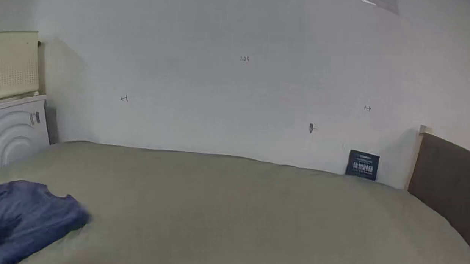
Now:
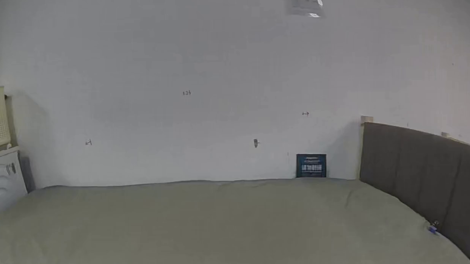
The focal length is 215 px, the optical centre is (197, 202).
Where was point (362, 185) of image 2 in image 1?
[411, 198]
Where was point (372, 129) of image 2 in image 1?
[430, 141]
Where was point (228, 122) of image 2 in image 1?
[285, 100]
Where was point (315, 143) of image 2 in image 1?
[370, 143]
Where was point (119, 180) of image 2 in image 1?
[153, 144]
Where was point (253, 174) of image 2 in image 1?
[302, 161]
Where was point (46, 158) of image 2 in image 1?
[75, 111]
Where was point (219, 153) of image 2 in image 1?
[269, 132]
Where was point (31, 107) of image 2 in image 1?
[66, 55]
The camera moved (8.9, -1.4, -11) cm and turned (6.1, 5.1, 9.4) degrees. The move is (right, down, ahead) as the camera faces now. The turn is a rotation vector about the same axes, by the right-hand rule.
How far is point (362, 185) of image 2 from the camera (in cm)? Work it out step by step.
Same point in image 1: (411, 198)
Lens distortion: too large to triangulate
Depth: about 80.9 cm
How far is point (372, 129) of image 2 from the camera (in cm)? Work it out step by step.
Same point in image 1: (430, 141)
Lens distortion: too large to triangulate
Depth: about 77.6 cm
